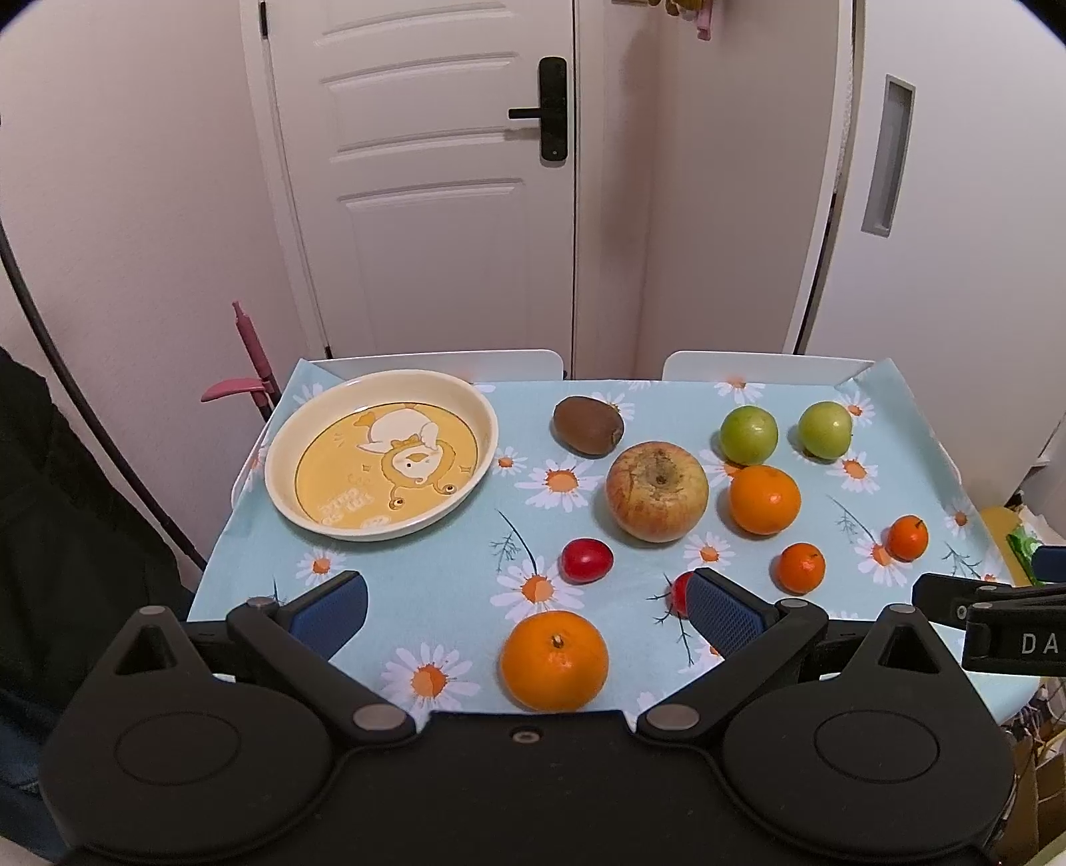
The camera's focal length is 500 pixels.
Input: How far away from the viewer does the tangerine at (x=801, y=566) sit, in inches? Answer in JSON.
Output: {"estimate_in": 12.1}
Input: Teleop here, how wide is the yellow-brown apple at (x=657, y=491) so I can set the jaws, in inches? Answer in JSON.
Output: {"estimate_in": 2.8}
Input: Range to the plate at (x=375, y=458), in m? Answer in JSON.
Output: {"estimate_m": 0.424}
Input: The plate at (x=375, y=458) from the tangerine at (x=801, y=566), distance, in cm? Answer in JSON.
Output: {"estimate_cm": 35.5}
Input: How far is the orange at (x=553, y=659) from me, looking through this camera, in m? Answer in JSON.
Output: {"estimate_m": 0.249}
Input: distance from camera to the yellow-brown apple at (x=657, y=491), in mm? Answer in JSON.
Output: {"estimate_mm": 323}
